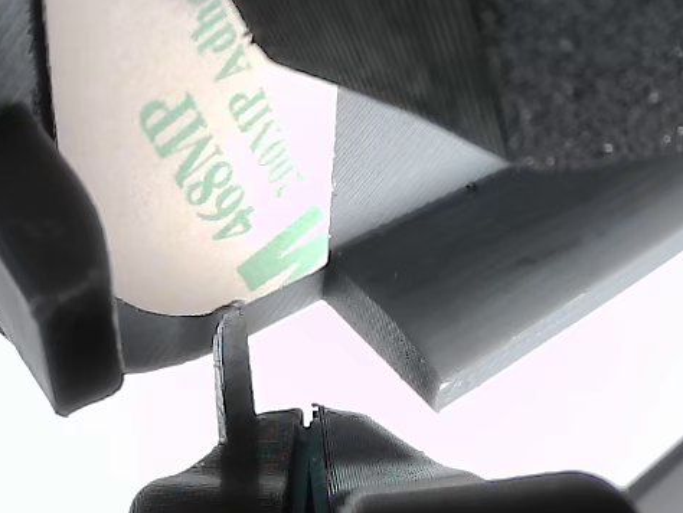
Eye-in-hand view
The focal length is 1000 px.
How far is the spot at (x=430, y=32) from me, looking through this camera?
0.056 m from the camera.
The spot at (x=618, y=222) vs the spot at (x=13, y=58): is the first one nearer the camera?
no
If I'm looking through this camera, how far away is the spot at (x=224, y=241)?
Around 0.102 m.
